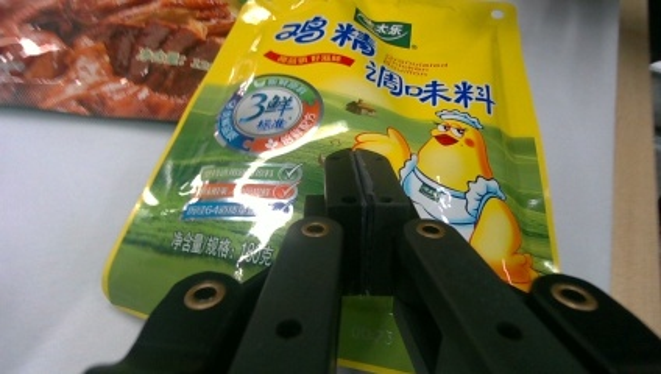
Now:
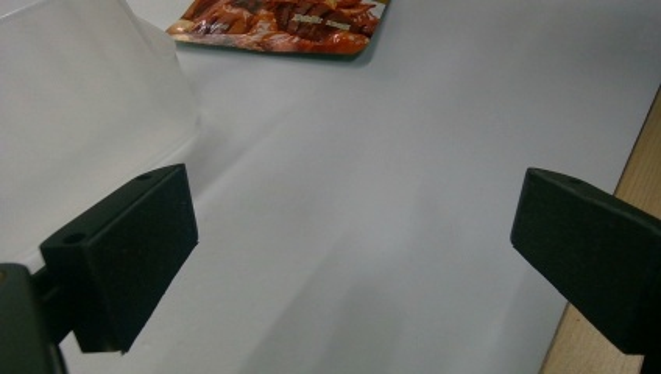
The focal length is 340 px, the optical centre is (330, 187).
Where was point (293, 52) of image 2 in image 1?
[140, 117]
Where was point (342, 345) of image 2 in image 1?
out of view
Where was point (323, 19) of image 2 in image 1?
[186, 57]
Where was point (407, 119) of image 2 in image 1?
hidden
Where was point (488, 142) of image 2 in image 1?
hidden
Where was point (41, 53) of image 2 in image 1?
out of view
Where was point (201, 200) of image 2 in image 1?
out of view
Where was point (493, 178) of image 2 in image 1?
hidden
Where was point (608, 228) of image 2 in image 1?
on the gripper
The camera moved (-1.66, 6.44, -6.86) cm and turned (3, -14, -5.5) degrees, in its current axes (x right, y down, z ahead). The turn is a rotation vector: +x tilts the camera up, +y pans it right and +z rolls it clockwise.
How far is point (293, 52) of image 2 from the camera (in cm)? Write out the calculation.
Same point in image 1: (140, 117)
Lens distortion: small
Corrected for the turn = (140, 117) rotated by (-3, 14, 5.5) degrees = (245, 129)
Parallax in y = 129 - 52 = 77 px
Pixels from centre = 129 - 187 = -58 px
Depth = (focal length * move down - pixels from centre * move ahead) / parallax = (340 * 6.44 - (-58) * (-6.86)) / 77 = (2189.6 - 397.88) / 77 = 1791.72 / 77 = 23.3 cm
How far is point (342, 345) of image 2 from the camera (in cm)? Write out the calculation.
Same point in image 1: out of view, so can't triangulate
Estimated depth: about 13.0 cm
